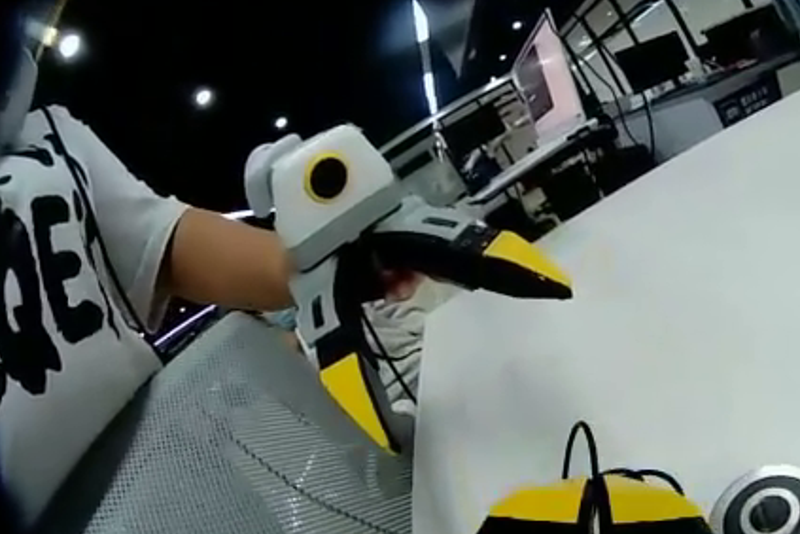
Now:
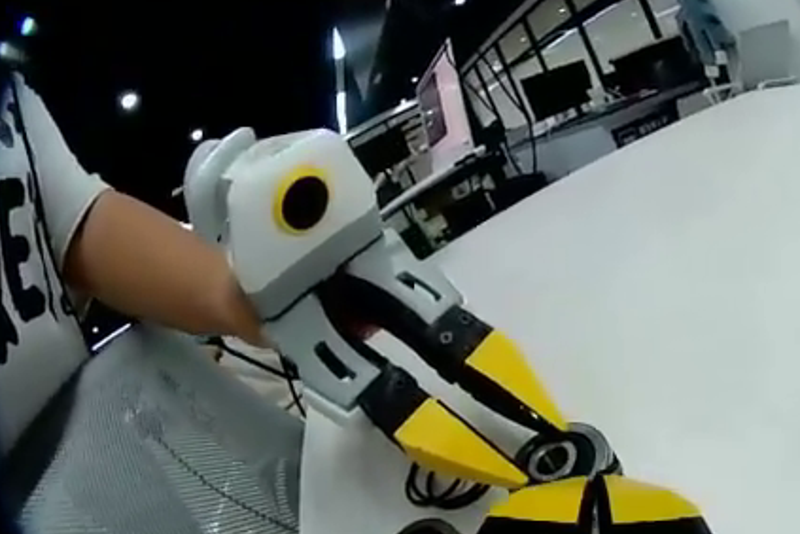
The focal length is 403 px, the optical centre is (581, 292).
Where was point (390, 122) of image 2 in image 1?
[482, 99]
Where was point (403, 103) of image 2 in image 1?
[493, 80]
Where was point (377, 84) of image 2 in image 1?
[471, 60]
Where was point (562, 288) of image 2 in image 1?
[719, 283]
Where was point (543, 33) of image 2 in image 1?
[630, 6]
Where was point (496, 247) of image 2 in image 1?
[623, 229]
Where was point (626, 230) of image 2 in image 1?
[779, 216]
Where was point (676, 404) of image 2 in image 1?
out of view
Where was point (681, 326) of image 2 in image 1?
out of view
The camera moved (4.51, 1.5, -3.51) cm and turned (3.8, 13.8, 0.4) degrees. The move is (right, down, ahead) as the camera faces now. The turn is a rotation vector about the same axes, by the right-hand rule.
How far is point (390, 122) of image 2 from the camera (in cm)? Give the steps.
In image 1: (482, 99)
Lens distortion: too large to triangulate
Depth by eye ≈ 331.1 cm
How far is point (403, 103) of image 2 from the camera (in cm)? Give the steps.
In image 1: (493, 80)
Lens distortion: too large to triangulate
Depth by eye ≈ 332.7 cm
